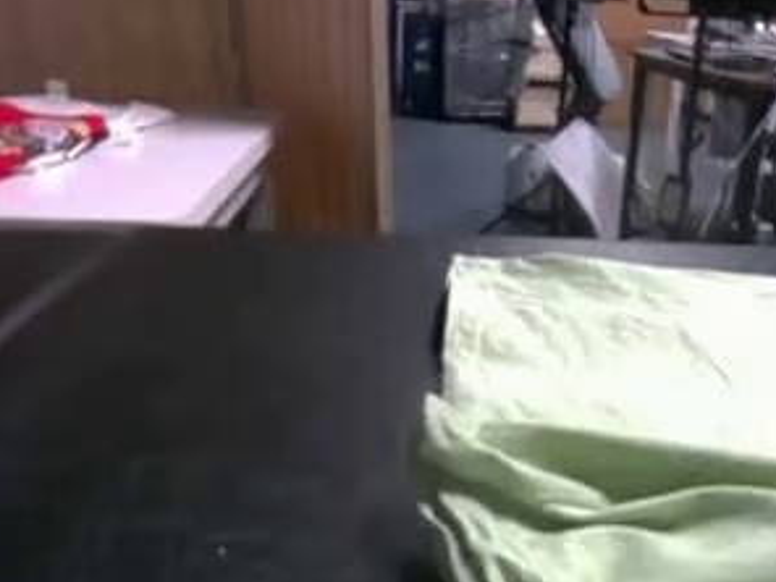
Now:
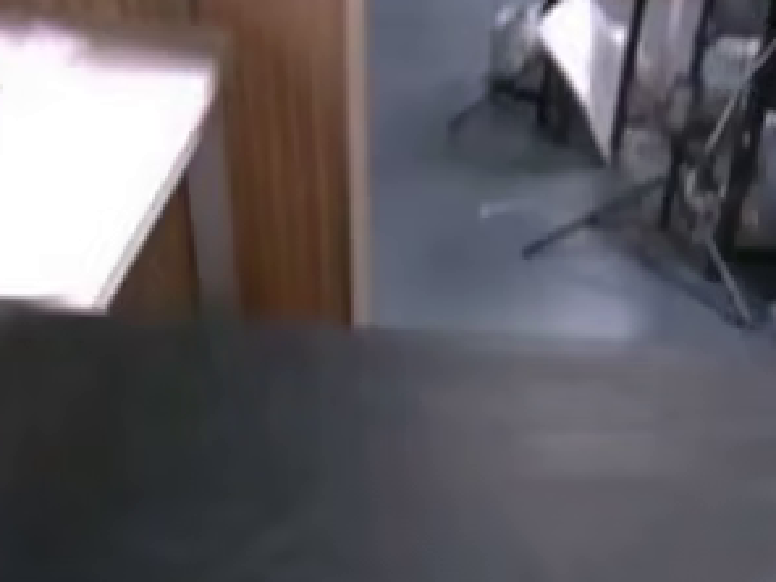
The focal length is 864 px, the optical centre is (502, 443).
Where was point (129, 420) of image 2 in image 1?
[226, 269]
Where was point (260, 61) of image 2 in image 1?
[304, 135]
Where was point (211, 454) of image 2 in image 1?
[283, 282]
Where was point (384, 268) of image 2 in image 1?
hidden
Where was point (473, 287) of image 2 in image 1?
hidden
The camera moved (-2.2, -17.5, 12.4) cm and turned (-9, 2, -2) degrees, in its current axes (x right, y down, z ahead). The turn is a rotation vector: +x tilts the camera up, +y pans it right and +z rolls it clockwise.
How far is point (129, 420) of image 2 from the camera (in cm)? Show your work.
Match in image 1: (226, 269)
Lens distortion: small
Corrected for the turn = (226, 269) rotated by (9, -2, 2) degrees = (188, 108)
Shift in y = 108 - 420 = -312 px
Pixels from centre = 108 - 443 = -335 px
Depth = (focal length · move down - pixels from centre · move ahead) / shift = (864 · (-17.5) - (-335) · 12.4) / (-312) = (-15120 - (-4154)) / (-312) = -10966 / (-312) = 35.1 cm
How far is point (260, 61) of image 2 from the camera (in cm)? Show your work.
Match in image 1: (304, 135)
Lens distortion: small
Corrected for the turn = (304, 135) rotated by (9, -2, 2) degrees = (270, -40)
Shift in y = -40 - 61 = -101 px
Pixels from centre = -40 - 443 = -483 px
Depth = (focal length · move down - pixels from centre · move ahead) / shift = (864 · (-17.5) - (-483) · 12.4) / (-101) = (-15120 - (-5989.2)) / (-101) = -9130.8 / (-101) = 90.4 cm
